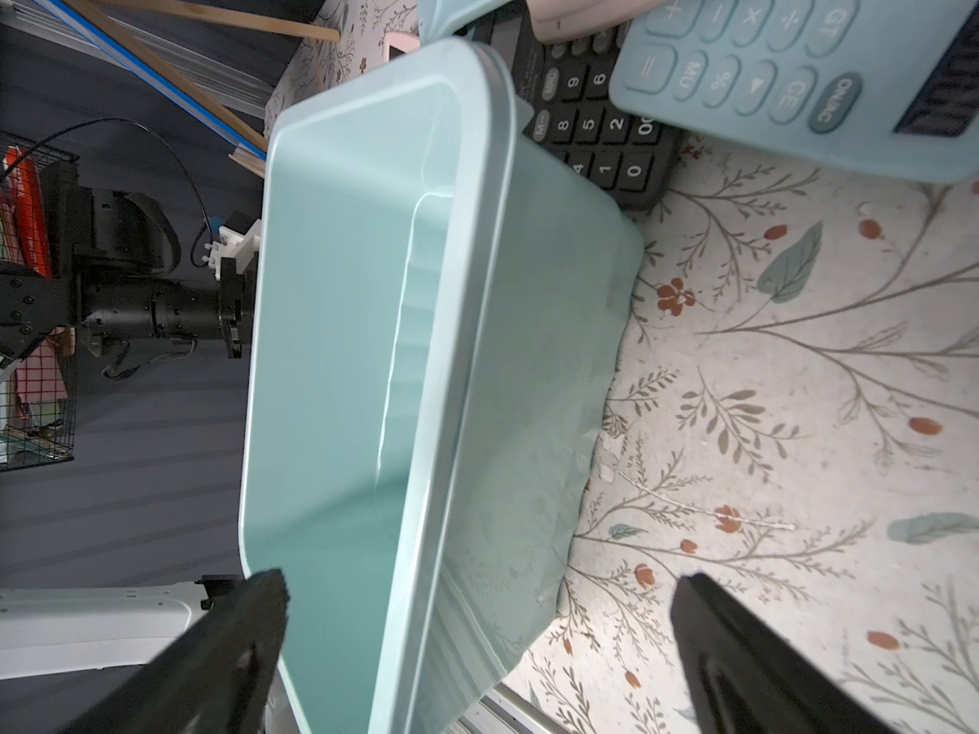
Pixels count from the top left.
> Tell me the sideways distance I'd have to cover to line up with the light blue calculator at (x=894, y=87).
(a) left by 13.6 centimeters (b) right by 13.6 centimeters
(b)
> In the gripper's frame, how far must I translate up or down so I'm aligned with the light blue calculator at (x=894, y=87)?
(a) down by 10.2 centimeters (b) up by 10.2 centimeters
(b)
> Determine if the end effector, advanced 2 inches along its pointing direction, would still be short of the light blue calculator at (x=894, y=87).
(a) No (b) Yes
(b)
